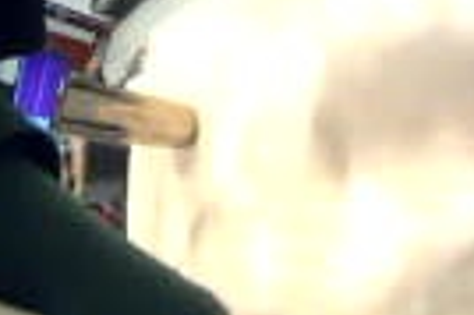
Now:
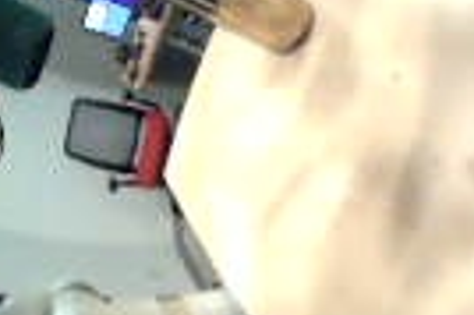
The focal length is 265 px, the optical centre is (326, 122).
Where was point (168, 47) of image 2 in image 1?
[91, 146]
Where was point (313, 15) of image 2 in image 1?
[196, 117]
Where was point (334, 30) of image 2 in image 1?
[211, 125]
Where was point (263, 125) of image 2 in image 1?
[187, 200]
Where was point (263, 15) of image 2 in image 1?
[164, 131]
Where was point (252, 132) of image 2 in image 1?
[182, 207]
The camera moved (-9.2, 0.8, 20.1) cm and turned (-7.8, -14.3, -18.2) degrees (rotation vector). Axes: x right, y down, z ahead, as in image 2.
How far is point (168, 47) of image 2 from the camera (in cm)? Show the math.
Same point in image 1: (91, 146)
Lens distortion: too large to triangulate
Depth by eye ≈ 201.4 cm
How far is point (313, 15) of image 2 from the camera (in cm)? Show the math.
Same point in image 1: (196, 117)
Lens distortion: too large to triangulate
Depth by eye ≈ 38.5 cm
